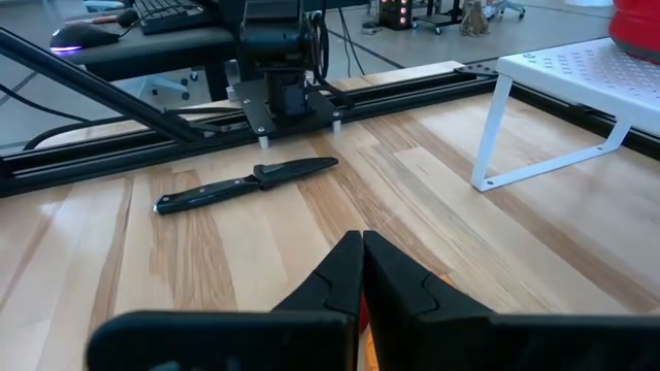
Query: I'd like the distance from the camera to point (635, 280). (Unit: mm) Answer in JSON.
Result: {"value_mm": 259}
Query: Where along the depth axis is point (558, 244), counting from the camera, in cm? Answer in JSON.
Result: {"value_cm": 29.2}
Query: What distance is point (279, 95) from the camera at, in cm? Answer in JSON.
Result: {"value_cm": 44.4}
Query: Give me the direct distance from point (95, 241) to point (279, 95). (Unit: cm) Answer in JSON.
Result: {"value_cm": 26.7}
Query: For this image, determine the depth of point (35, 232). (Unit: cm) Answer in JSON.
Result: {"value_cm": 33.3}
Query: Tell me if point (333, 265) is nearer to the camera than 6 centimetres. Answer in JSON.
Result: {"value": false}
